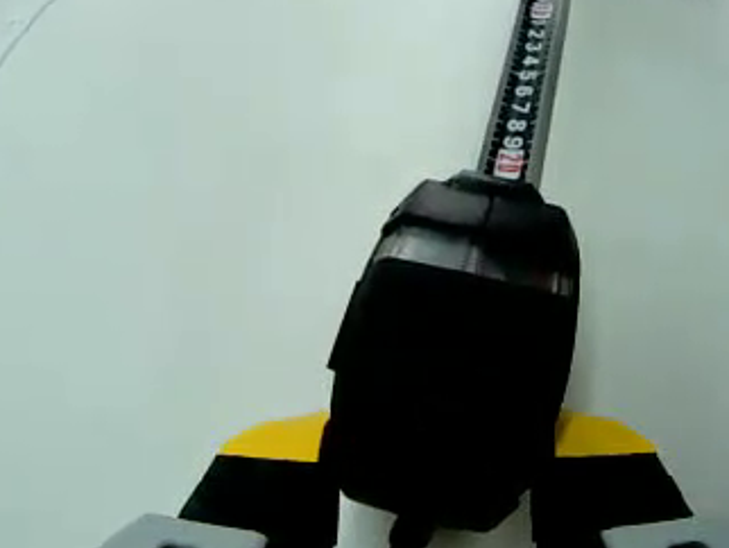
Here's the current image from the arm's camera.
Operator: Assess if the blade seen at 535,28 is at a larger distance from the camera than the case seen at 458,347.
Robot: Yes.
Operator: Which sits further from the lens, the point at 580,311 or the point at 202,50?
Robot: The point at 202,50.
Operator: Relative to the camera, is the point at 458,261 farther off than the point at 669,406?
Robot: No.
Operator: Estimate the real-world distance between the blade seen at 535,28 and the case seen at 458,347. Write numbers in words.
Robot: Nineteen centimetres.
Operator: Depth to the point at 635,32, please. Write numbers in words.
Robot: Twenty-one centimetres.
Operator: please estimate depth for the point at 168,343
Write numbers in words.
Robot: Nineteen centimetres.
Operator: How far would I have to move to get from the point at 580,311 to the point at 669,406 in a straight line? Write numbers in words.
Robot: Five centimetres.
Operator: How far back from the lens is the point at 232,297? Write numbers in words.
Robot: Nineteen centimetres.
